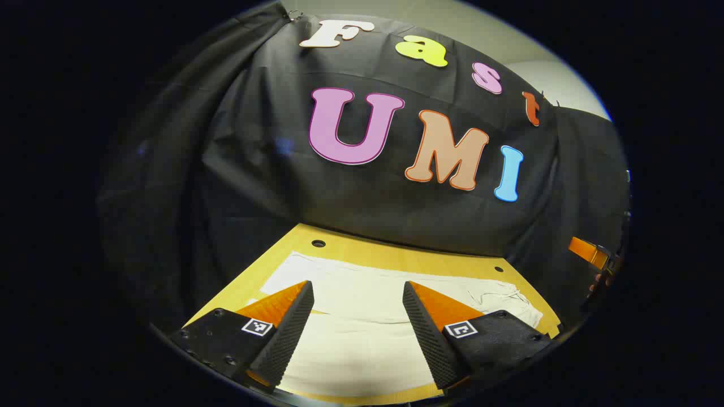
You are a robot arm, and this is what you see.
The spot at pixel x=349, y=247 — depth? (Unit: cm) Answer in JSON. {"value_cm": 66.6}
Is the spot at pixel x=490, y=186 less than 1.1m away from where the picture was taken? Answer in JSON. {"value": true}
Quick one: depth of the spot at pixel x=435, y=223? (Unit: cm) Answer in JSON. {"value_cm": 74.0}
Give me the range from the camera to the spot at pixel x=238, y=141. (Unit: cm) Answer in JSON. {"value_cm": 61.4}
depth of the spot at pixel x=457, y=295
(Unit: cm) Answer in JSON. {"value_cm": 44.3}
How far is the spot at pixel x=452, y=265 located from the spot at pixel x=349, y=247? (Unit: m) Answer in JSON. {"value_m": 0.432}
